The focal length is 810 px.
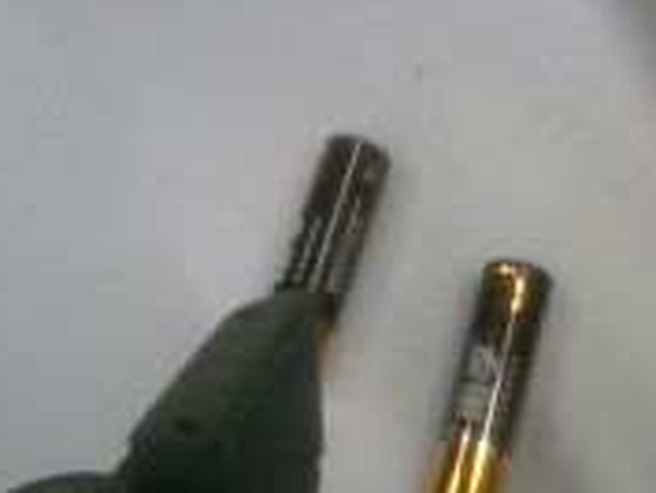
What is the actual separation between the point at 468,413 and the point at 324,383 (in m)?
0.030

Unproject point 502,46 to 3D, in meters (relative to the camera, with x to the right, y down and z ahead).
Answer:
(0.039, -0.044, 0.177)

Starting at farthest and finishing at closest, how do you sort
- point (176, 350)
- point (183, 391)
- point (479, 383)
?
1. point (176, 350)
2. point (479, 383)
3. point (183, 391)

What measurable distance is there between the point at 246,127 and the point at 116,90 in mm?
29

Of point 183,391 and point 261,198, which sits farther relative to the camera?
point 261,198

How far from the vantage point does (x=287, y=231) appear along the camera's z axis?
0.167m

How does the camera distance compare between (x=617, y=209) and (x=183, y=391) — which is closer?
(x=183, y=391)

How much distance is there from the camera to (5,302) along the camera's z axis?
0.168 m

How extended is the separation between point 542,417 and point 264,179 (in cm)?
7.4

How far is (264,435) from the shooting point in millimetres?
77

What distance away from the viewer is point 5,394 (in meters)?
0.162

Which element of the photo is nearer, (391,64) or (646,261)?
(646,261)

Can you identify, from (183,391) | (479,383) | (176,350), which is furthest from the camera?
(176,350)

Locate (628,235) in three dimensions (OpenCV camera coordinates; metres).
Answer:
(0.062, -0.003, 0.160)

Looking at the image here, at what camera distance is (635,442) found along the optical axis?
0.477 ft

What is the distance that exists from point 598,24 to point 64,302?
0.417ft

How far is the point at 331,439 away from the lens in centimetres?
15.2

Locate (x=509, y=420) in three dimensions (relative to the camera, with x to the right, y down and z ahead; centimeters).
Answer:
(3.2, 3.1, 13.9)

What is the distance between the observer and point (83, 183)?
0.175m

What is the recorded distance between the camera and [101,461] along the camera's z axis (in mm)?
156

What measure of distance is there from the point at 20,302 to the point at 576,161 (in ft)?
0.377

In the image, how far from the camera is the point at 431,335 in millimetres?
156

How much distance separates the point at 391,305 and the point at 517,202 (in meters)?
0.034
